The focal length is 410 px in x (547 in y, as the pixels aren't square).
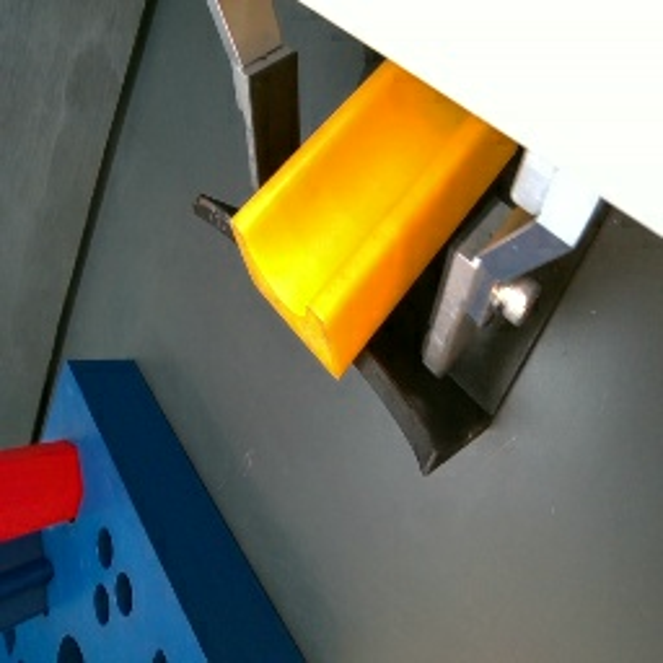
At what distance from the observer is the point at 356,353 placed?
0.132m

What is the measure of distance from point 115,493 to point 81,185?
0.685 feet

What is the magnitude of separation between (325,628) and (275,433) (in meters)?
0.082

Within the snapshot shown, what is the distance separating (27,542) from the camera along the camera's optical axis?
0.943ft

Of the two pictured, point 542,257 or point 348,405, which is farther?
point 348,405

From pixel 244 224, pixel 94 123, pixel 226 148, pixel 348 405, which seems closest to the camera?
pixel 244 224

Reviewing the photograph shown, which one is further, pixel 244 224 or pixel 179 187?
pixel 179 187

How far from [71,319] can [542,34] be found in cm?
41.5

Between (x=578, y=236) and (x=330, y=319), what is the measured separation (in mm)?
61

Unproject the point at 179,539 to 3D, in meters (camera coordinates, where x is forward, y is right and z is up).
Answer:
(0.230, -0.082, -0.088)

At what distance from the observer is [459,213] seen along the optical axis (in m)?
0.142

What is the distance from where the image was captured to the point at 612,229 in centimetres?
14.9

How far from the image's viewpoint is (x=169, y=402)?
0.292 meters

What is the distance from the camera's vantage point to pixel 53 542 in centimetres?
28.4

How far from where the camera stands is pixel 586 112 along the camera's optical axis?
2.48 inches

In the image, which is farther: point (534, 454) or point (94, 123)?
point (94, 123)

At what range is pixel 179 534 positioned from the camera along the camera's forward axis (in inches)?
9.16

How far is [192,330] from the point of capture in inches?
11.00

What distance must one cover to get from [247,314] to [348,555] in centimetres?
12.0

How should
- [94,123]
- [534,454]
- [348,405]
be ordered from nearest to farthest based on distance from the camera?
[534,454] → [348,405] → [94,123]

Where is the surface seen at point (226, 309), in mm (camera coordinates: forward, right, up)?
(261, -62, 12)

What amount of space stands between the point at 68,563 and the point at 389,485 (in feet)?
0.739

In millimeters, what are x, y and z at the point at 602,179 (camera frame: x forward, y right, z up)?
(65, 45, 19)
